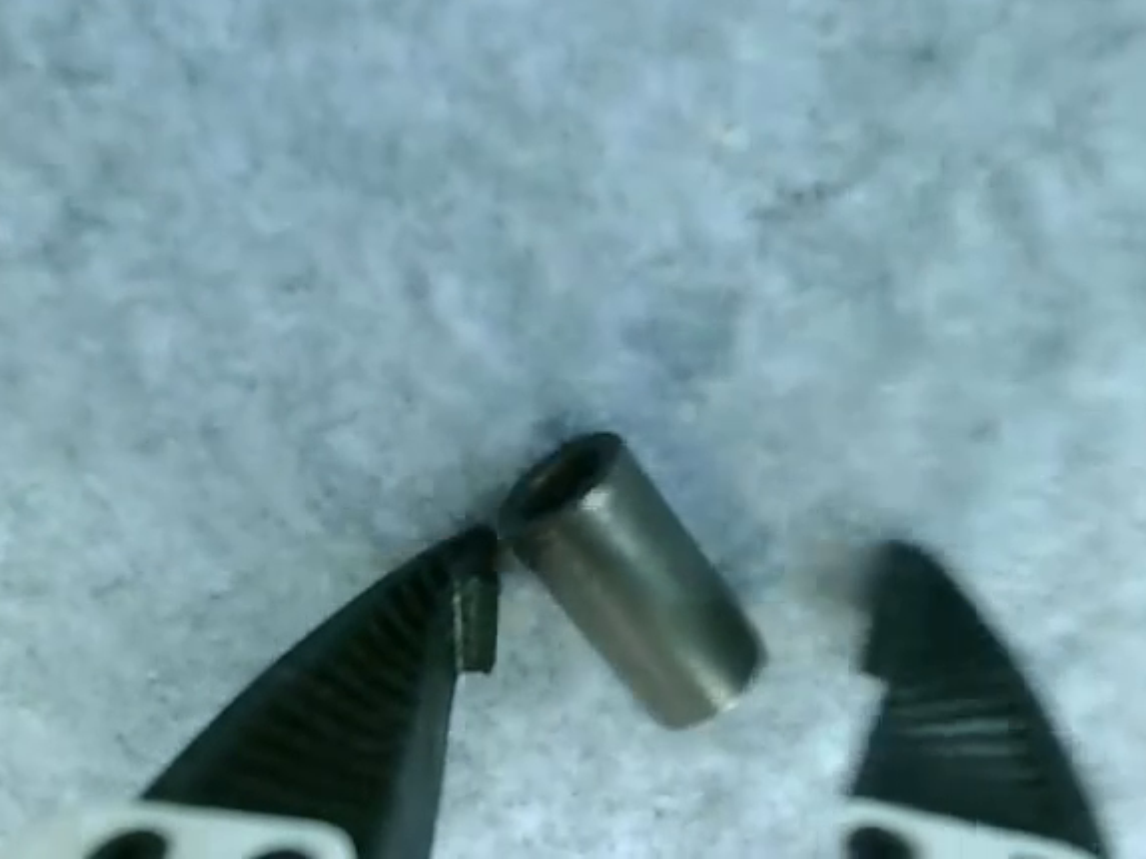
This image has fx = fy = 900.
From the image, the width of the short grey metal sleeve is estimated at 1.7 centimetres.
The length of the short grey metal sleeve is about 3.7 centimetres.
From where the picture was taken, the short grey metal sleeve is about 10.2 centimetres away.
